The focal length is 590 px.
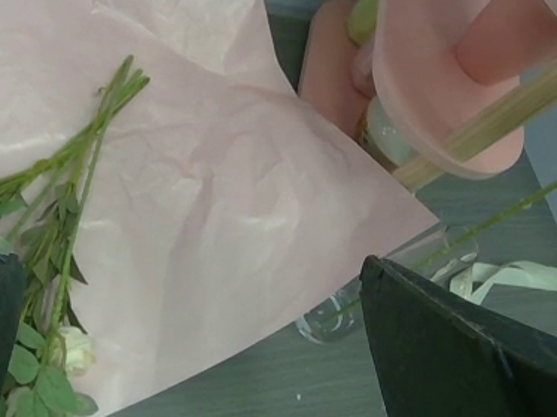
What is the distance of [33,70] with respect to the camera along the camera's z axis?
589 mm

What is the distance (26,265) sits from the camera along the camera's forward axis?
47.9 cm

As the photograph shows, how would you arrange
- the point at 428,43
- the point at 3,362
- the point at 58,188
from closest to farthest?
the point at 3,362 < the point at 58,188 < the point at 428,43

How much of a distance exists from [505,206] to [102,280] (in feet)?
2.020

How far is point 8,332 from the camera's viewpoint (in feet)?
0.438

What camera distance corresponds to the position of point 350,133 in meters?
0.747

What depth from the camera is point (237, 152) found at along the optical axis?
65.6 cm

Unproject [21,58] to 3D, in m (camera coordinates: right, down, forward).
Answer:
(-0.272, -0.159, 0.586)

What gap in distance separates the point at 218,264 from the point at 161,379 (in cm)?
12.4

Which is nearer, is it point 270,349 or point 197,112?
point 270,349

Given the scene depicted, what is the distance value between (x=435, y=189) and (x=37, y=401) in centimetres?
59.9

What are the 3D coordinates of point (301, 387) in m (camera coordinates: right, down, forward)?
(0.022, 0.181, 0.601)

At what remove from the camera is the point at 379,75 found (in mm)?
571

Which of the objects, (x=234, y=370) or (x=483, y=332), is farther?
(x=234, y=370)

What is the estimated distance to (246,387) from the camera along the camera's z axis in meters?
0.571

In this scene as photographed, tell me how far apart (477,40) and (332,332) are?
0.333m

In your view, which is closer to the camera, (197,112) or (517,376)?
(517,376)

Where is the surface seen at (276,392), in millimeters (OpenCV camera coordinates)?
(-4, 181, 585)

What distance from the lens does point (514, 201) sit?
2.990ft

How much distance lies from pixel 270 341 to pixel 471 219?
0.384 meters

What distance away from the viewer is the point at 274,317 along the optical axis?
56.3 centimetres

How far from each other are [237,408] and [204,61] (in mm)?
405

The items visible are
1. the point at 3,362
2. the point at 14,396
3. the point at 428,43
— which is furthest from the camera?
the point at 428,43
